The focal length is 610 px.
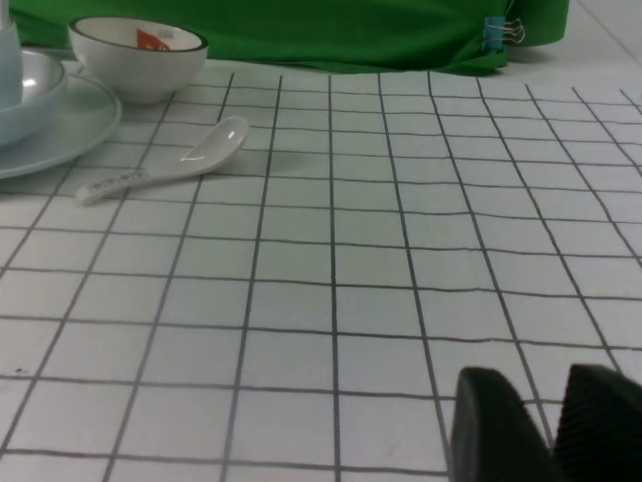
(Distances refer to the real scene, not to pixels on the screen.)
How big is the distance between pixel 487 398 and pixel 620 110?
566 millimetres

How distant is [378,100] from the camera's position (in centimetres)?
57.4

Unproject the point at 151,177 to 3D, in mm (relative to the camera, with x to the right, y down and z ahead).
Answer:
(-119, -45, 428)

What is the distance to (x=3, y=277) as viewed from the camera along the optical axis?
0.35 m

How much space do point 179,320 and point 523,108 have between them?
397 millimetres

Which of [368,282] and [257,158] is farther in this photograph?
[257,158]

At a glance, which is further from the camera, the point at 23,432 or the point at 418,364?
the point at 418,364

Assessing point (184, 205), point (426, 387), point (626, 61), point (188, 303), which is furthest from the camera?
point (626, 61)

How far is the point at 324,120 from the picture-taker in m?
0.53

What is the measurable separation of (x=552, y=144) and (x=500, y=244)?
16.4 cm

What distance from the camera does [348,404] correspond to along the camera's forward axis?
289 mm

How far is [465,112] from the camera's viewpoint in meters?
0.56

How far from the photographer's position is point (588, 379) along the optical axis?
102 millimetres

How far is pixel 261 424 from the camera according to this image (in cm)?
27.7

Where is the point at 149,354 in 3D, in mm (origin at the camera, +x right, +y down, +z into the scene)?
(-87, 58, 307)

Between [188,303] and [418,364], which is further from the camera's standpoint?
[188,303]

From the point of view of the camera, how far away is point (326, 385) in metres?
0.30

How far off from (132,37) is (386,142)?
10.19 inches

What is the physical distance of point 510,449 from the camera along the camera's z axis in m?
0.08

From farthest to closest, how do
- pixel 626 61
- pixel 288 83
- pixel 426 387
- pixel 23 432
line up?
1. pixel 626 61
2. pixel 288 83
3. pixel 426 387
4. pixel 23 432

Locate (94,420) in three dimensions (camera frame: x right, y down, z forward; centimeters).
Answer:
(-10.3, 8.2, 27.5)

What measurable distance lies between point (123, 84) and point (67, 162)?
0.290 ft

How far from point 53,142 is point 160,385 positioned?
25.2 centimetres
